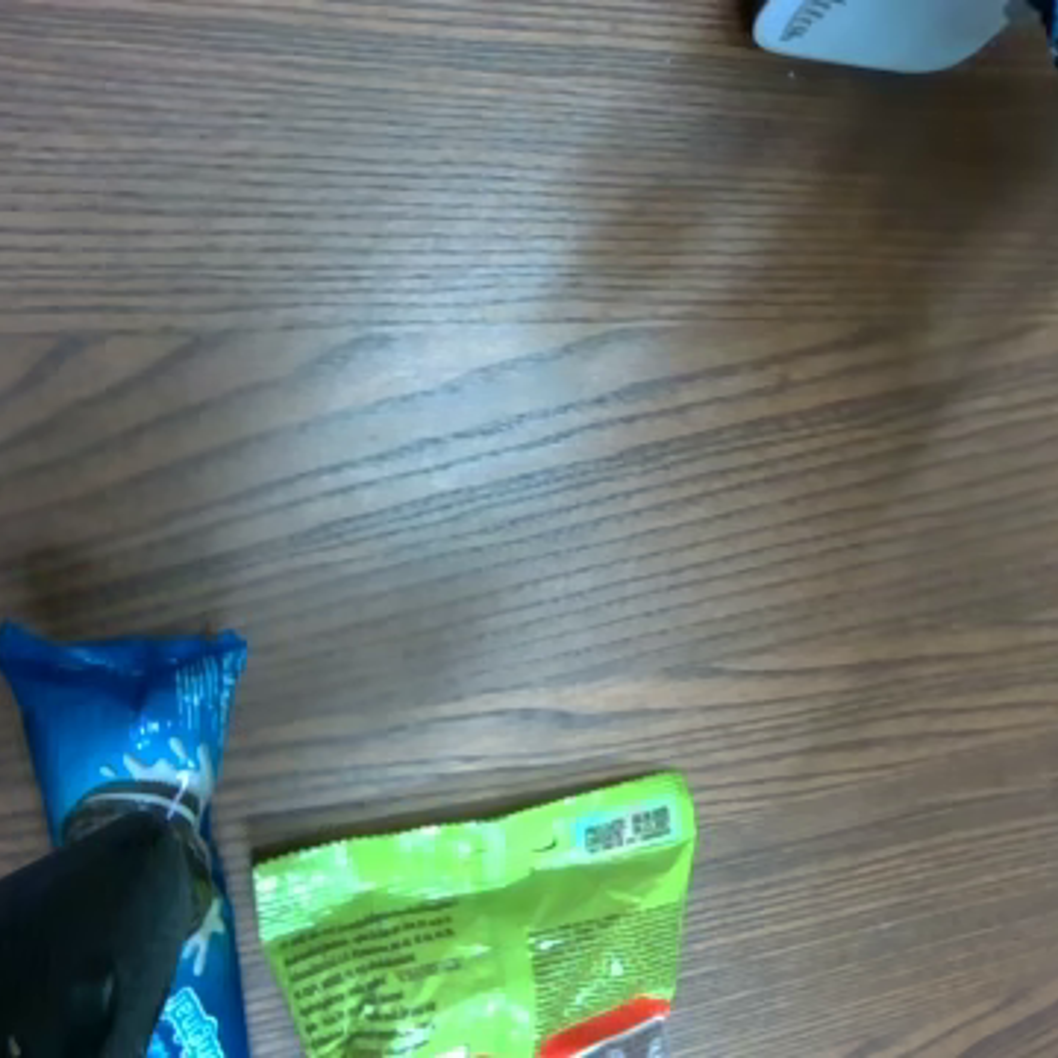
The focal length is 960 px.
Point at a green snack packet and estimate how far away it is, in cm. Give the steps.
Pixel: (471, 938)
Edge pixels: (287, 993), (681, 910)
Apparent size = √((681 - 287)² + (993 - 910)²) = 403 px
Physical size ≈ 13.1 cm
Distance from the camera = focal length × physical size / apparent size = 960 × 13.1 / 403 = 31.2 cm
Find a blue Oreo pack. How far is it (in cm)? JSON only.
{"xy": [124, 700], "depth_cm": 25.0}
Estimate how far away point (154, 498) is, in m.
0.277
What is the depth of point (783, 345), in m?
0.348
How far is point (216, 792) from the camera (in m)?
0.288
